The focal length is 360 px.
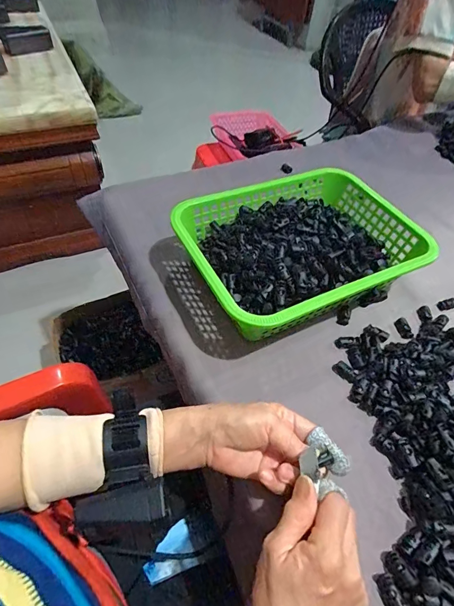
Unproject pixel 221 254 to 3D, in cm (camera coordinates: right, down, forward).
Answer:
(-0.6, -6.2, 46.3)

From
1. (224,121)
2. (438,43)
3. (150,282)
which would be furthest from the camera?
(224,121)

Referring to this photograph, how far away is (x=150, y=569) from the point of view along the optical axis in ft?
1.36

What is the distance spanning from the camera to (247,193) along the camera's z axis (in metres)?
0.50

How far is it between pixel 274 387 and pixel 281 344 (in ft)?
0.19

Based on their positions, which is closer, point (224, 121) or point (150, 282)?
point (150, 282)

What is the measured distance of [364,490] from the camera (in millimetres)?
349

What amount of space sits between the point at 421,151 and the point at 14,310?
111.9cm

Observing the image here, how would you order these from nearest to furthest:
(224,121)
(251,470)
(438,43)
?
(251,470) < (438,43) < (224,121)

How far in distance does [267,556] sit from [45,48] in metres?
1.30

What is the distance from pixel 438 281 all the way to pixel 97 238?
995 mm

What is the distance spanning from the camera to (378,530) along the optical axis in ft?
1.06

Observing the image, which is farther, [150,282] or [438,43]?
[438,43]

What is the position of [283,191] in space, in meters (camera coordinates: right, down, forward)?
(0.082, -0.162, 0.525)

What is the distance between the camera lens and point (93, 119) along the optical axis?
3.007 ft

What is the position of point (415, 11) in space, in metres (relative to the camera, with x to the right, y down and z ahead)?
(0.401, -0.622, 0.770)

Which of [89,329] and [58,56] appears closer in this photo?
[89,329]

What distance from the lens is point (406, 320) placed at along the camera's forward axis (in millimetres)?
471

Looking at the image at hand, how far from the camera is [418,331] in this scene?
0.46 metres

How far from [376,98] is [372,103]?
15 millimetres

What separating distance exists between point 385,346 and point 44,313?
95.3 centimetres

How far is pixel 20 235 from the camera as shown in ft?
3.49

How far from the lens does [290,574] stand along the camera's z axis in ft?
0.83
